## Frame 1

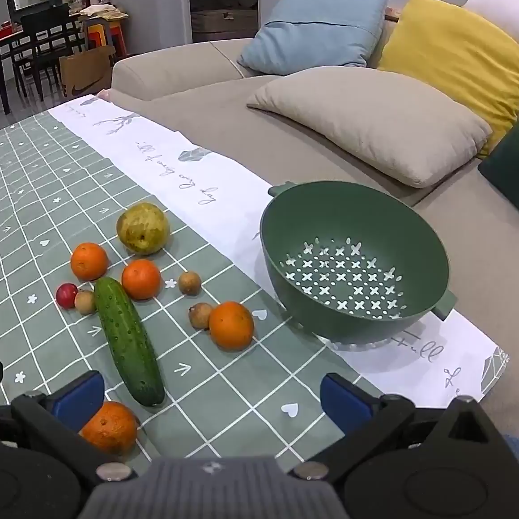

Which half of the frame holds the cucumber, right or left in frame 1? left
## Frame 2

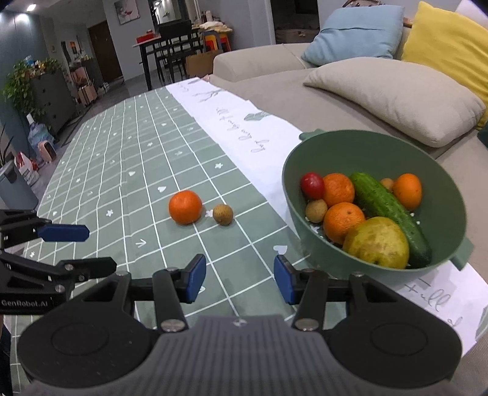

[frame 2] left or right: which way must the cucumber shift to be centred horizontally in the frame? left
